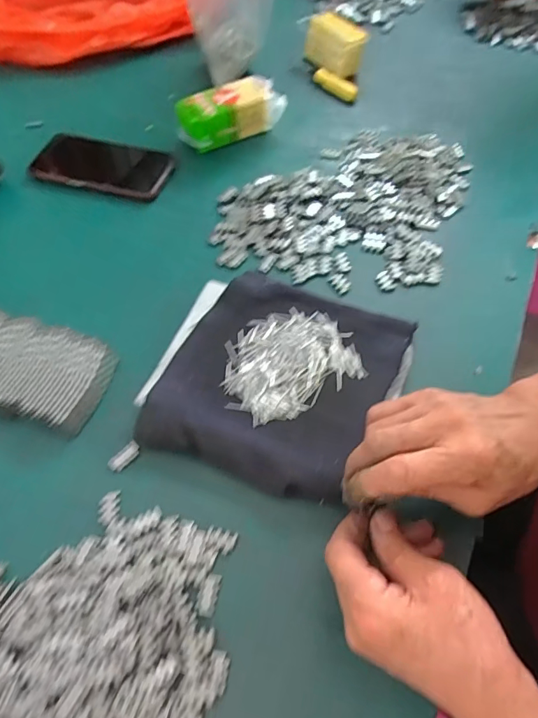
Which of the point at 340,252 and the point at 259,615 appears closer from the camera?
the point at 259,615

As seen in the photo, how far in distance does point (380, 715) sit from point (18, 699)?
0.21 meters

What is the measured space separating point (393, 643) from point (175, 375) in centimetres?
24.3

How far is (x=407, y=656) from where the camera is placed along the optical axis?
239 mm

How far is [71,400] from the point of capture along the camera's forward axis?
37.4 centimetres

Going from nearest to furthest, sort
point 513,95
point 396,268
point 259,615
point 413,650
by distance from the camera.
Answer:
point 413,650
point 259,615
point 396,268
point 513,95

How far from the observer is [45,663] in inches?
11.29

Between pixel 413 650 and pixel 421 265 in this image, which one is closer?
pixel 413 650

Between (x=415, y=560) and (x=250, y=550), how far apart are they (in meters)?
0.12

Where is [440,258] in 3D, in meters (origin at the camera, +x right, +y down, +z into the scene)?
(0.167, -0.098, 0.454)

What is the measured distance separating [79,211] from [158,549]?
38.1 centimetres

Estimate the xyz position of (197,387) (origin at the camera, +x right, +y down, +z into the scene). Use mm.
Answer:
(-58, 23, 379)

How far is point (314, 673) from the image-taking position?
290mm

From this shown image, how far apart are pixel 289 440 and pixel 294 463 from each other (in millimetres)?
20

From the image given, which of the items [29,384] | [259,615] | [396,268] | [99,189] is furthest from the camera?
[99,189]

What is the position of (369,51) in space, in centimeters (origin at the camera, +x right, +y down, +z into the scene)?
(13.1, -40.2, 60.7)

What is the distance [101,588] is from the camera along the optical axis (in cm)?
31.1

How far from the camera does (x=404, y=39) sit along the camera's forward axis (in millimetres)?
641

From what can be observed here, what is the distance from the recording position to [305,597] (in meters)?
0.31

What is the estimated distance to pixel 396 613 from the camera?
242 mm

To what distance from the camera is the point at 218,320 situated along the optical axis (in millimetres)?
408

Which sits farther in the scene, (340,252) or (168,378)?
(340,252)

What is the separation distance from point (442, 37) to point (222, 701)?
77.7 cm
